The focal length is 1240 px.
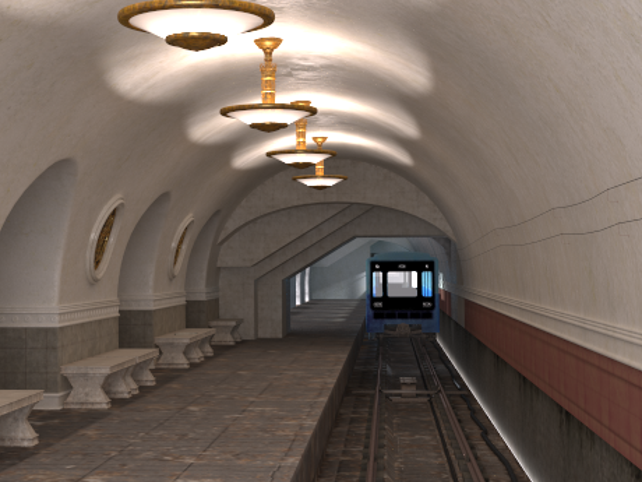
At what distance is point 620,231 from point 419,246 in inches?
1754

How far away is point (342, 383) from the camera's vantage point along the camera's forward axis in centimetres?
2088

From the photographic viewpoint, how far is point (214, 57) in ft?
43.4

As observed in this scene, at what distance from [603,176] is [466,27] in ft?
5.08

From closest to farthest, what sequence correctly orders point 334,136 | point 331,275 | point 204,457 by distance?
1. point 204,457
2. point 334,136
3. point 331,275

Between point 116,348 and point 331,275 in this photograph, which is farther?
point 331,275

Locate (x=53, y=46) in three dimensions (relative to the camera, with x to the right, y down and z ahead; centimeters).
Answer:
(-221, -161, 1010)

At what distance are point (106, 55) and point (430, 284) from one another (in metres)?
26.4

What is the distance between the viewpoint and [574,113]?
836cm

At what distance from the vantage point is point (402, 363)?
118 feet

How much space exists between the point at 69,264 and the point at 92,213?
0.79 meters

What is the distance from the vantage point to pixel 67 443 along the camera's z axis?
11747 mm

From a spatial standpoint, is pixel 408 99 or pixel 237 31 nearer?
pixel 237 31

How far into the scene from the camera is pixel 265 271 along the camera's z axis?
28.7 meters

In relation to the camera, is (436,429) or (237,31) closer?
(237,31)

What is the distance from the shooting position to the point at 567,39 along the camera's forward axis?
7.23m

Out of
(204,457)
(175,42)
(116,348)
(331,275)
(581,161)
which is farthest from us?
(331,275)

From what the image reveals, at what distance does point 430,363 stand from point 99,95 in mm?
20520

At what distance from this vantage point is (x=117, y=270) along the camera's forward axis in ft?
58.2

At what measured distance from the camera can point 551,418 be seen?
13.8 metres

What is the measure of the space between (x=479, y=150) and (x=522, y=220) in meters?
0.93

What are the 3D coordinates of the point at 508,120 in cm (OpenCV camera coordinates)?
(164, -106, 1096)

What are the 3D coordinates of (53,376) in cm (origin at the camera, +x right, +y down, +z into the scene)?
(-318, 161, 1459)
